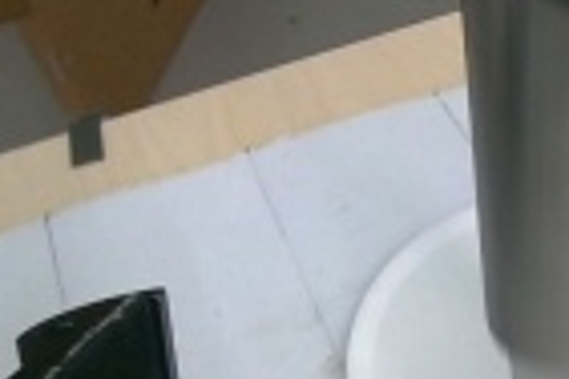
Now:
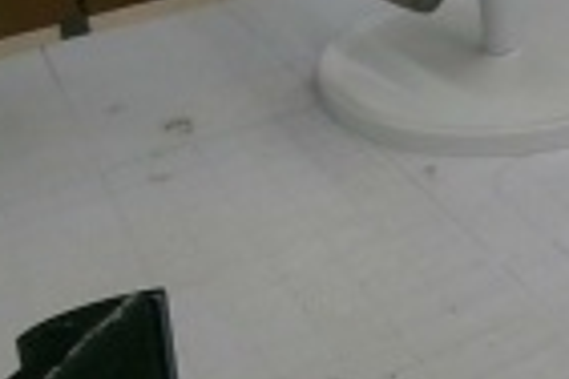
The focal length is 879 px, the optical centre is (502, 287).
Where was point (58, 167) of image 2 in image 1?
out of view
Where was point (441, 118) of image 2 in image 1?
out of view
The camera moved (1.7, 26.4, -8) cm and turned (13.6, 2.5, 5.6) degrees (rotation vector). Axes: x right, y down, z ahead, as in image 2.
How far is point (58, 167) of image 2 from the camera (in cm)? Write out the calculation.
Match in image 1: out of view, so can't triangulate
Depth by eye: about 44.9 cm
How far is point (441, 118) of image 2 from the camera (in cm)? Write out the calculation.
Match in image 1: out of view, so can't triangulate
Depth by eye: about 43.8 cm
